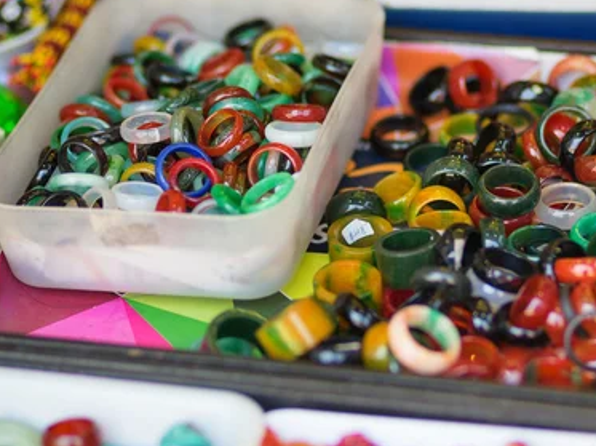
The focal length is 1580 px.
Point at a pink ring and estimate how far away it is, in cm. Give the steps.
Location: (417, 350)
Edges: (392, 317), (454, 363)
Span in pixels = sqrt((454 - 392)^2 + (363 - 317)^2) = 77 px
Physical span: about 2.4 cm
Distance = focal length * physical span / span in pixels = 1580 * 2.4 / 77 = 49.2 cm
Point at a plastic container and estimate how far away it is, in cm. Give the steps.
Location: (182, 235)
Edges: (13, 267), (381, 34)
Span in pixels = sqrt((381 - 13)^2 + (267 - 34)^2) = 436 px
Physical span: about 14.9 cm
Distance = focal length * physical span / span in pixels = 1580 * 14.9 / 436 = 54.0 cm
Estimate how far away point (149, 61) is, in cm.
63.8
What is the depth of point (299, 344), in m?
0.497
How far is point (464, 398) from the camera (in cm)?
47.0
